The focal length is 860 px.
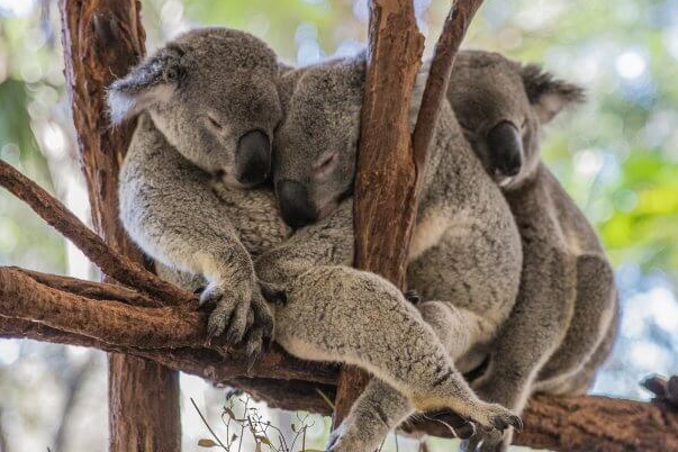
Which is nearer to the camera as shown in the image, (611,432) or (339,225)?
(339,225)

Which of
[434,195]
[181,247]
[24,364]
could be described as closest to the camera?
[181,247]

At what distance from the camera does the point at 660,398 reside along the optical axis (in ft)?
12.3

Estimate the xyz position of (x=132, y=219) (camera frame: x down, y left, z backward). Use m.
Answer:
(-0.02, 0.69, -2.89)

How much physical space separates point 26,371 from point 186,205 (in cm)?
627

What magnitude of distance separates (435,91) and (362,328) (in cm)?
87

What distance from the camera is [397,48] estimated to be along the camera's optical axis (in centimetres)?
291

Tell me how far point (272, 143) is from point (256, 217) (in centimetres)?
27

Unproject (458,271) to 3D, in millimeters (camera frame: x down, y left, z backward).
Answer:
(178, -467, -3340)

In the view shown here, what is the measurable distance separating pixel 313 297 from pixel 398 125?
0.65 meters

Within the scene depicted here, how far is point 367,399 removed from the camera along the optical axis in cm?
273

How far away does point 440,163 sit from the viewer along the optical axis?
128 inches

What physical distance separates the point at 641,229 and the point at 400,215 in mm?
3554

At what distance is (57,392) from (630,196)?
5.53 meters

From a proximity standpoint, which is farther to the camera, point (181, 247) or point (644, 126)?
point (644, 126)

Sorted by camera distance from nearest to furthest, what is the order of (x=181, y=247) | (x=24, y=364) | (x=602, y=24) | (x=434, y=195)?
1. (x=181, y=247)
2. (x=434, y=195)
3. (x=24, y=364)
4. (x=602, y=24)

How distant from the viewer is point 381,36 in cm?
293

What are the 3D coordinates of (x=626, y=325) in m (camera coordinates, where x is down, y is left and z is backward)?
(0.93, -2.69, -7.92)

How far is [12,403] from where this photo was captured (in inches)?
324

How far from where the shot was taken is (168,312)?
240 centimetres

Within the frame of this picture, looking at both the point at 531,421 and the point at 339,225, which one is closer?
the point at 339,225

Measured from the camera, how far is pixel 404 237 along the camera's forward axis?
2839 millimetres

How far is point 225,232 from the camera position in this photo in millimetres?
2771
